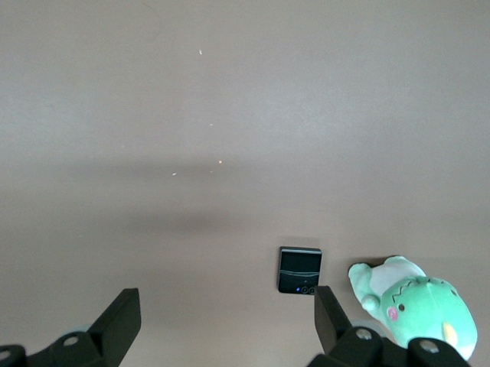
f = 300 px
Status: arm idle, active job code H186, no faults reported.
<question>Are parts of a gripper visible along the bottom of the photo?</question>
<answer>Yes, black gripper parts are visible along the bottom.</answer>
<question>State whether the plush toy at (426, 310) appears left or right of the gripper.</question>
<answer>Right</answer>
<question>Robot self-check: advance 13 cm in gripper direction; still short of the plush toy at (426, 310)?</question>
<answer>Yes</answer>
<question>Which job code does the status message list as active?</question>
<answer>The active job code is H186.</answer>
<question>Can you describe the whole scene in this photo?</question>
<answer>A small dark, shiny rectangular object and a mint-green and white plush toy lie on a plain grey surface. Two black gripper fingers reach in from the bottom edge, and a few tiny specks are scattered on the surface.</answer>
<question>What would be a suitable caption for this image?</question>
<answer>A robot gripper above a grey surface with a soft toy and a small dark device-like object.</answer>
